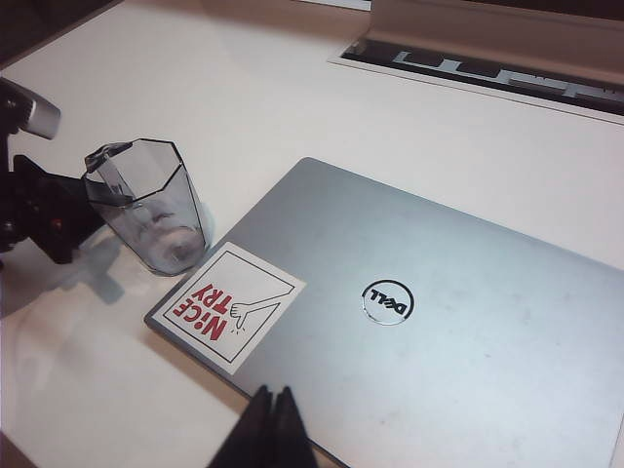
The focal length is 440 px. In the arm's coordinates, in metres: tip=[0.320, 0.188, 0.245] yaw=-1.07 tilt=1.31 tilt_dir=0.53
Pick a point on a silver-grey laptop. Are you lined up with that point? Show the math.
Silver-grey laptop: at (494, 370)
Where the gripper would land if it went straight down: below the image
Offset right in the image ~ 0.108 m
Offset up in the image ~ 0.102 m
Image right, in the arm's axes = (cos(yaw), sin(yaw)) = (cos(-1.07), sin(-1.07)) = (0.480, -0.877)
Image up, in the arm's axes = (-sin(yaw), cos(yaw)) = (0.877, 0.480)
Move = offset right * image right + offset up * image up = 0.108 * (0.480, -0.877) + 0.102 * (0.877, 0.480) = (0.141, -0.046) m
New position = tip + move = (0.320, 0.188) + (0.141, -0.046) = (0.461, 0.142) m
Distance to move = sqrt(0.141**2 + (-0.046)**2) = 0.148 m
Lined up (within 0.02 m)? 0.148 >= 0.02, so no
